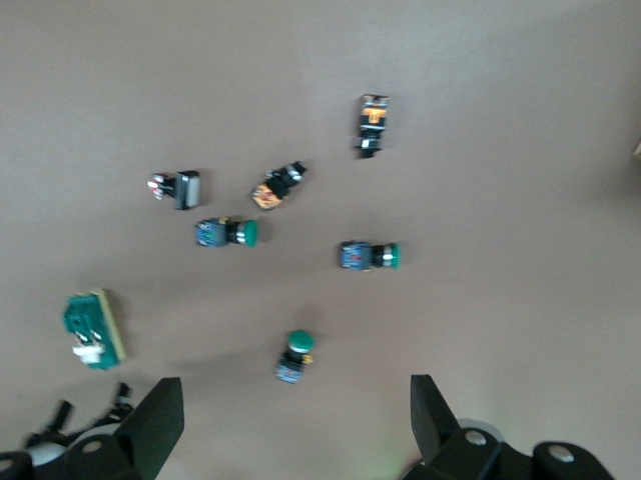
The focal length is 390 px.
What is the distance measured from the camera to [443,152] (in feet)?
1.68

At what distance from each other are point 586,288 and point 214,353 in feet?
1.87

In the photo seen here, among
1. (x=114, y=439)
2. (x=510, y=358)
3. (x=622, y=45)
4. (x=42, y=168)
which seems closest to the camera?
(x=114, y=439)

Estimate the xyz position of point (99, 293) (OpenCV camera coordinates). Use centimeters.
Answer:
(-33.3, 7.8, 57.4)

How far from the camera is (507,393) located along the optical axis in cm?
61.9

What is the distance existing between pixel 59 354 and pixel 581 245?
815 mm

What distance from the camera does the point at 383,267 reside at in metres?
0.56

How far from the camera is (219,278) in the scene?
1.880ft

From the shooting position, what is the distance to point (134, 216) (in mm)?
549

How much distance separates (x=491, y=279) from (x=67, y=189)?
24.30 inches

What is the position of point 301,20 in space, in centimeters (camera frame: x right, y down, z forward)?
(-2.6, -27.0, 46.9)

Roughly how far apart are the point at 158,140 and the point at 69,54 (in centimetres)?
14.8

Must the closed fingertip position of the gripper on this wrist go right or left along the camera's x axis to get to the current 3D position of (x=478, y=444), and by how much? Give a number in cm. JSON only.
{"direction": "right", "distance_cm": 5.1}

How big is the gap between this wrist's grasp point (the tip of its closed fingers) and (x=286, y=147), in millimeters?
398

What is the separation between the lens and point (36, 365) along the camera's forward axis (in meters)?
0.63

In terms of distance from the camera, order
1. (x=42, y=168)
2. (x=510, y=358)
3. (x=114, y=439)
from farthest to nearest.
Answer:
(x=510, y=358)
(x=42, y=168)
(x=114, y=439)

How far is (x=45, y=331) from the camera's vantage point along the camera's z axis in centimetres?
60.9

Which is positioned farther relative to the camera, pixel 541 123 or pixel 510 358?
pixel 510 358

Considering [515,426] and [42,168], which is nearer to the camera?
[42,168]

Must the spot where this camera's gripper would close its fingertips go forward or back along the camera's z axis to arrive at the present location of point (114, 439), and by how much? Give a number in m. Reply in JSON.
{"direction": "back", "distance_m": 0.058}

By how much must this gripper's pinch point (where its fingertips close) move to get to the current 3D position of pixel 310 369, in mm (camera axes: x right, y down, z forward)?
(-8, 144, 453)

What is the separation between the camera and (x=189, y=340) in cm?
60.7

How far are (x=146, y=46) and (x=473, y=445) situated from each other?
551 millimetres

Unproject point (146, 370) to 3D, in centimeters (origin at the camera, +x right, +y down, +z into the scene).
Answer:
(-28.6, 21.0, 62.6)

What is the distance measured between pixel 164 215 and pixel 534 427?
0.68m

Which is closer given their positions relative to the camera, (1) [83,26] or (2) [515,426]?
(1) [83,26]

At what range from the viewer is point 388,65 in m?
0.48
